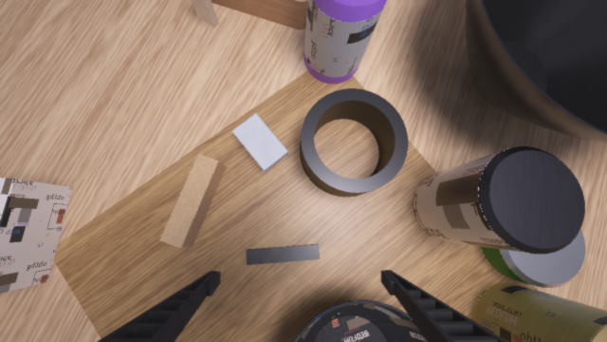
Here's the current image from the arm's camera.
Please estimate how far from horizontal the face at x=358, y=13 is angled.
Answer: Approx. 90 deg.
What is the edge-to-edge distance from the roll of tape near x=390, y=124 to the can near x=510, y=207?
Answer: Approx. 3.6 centimeters.
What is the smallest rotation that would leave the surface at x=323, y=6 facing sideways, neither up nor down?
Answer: Approx. 0 deg.
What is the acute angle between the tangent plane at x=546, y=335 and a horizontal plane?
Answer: Approx. 90 deg.
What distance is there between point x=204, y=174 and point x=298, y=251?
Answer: Approx. 11.8 centimeters.
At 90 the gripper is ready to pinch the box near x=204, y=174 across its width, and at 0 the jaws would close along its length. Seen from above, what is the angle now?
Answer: Approx. 70 deg.
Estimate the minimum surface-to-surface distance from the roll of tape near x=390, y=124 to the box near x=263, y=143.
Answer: Approx. 1.2 centimeters.
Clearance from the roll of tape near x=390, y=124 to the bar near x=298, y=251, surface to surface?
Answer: Approx. 5.3 centimeters.
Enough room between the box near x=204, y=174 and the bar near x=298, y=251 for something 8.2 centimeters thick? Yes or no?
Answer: No.
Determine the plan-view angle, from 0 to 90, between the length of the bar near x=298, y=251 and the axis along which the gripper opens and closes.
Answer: Approx. 4 deg.
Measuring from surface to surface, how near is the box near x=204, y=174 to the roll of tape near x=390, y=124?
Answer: Approx. 8.0 centimeters.
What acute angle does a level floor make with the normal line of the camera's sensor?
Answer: Approx. 79 deg.
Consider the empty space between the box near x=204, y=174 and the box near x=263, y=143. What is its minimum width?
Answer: Approx. 2.8 centimeters.
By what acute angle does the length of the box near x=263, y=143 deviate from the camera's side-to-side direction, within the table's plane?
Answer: Approx. 50 deg.
